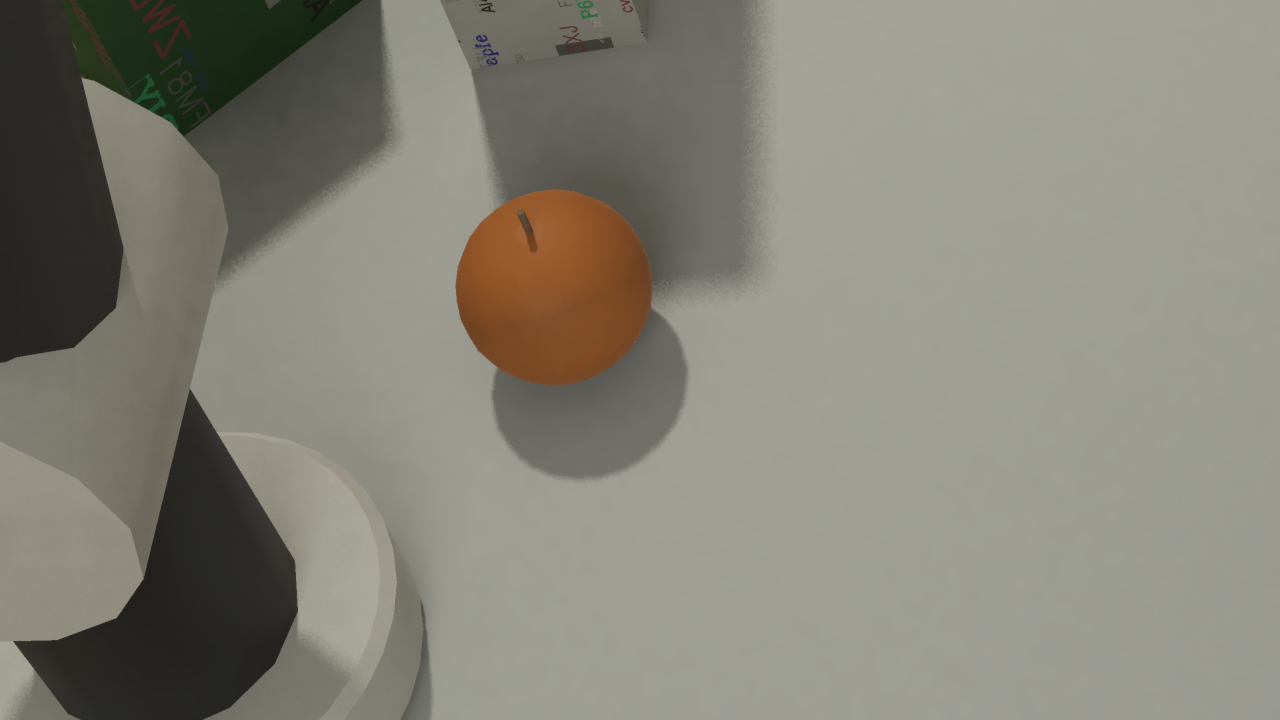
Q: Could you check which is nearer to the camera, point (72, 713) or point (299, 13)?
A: point (72, 713)
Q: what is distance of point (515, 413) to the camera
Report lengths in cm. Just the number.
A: 108.1
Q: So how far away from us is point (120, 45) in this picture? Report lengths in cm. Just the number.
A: 115.2
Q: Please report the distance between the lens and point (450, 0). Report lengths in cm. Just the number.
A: 114.9
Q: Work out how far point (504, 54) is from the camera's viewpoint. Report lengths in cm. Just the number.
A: 117.0
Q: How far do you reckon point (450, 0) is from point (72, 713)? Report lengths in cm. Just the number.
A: 29.1
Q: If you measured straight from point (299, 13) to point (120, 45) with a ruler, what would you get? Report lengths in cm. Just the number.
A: 7.4
